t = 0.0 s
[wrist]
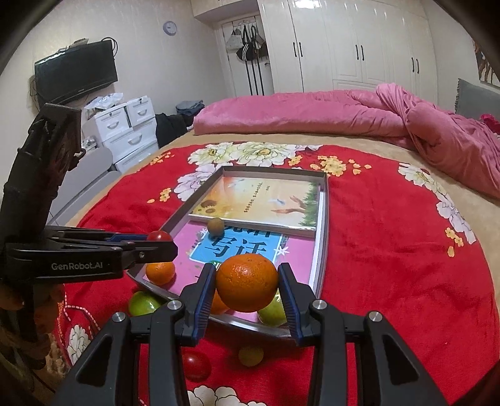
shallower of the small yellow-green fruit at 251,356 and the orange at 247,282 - The orange
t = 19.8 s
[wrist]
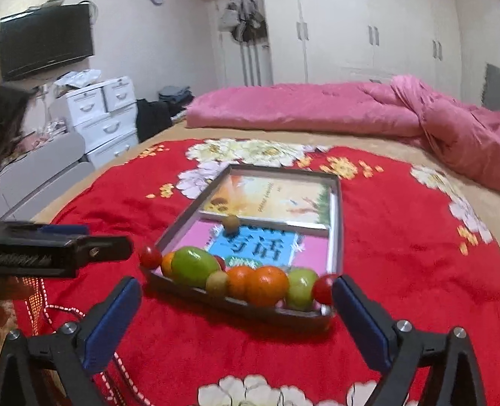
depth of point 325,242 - 31 cm
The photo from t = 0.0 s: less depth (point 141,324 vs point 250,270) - Point 141,324
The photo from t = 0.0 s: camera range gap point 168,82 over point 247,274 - 163 cm
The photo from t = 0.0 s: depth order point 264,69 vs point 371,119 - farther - Point 264,69
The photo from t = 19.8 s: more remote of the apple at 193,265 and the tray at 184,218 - The tray
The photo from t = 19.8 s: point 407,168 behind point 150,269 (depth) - 21 cm
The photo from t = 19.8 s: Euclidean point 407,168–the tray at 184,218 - 50 cm
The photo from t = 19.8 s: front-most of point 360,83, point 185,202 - Point 185,202
